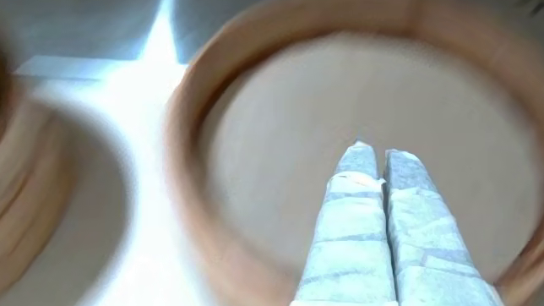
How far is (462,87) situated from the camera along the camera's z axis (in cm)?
39.2

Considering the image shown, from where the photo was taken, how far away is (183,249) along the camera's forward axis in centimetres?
42.1

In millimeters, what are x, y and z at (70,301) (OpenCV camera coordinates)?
(-142, 106, 401)

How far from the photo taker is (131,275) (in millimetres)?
410

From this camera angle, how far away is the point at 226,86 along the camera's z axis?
394 millimetres

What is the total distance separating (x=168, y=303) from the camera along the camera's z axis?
1.295 feet

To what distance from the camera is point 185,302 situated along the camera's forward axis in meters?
0.39

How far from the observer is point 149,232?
0.43m

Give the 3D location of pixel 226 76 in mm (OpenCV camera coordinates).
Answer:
(-30, -53, 392)

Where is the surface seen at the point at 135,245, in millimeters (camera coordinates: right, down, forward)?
(-102, 70, 425)

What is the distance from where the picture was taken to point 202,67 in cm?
37.3

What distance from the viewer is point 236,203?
13.24 inches
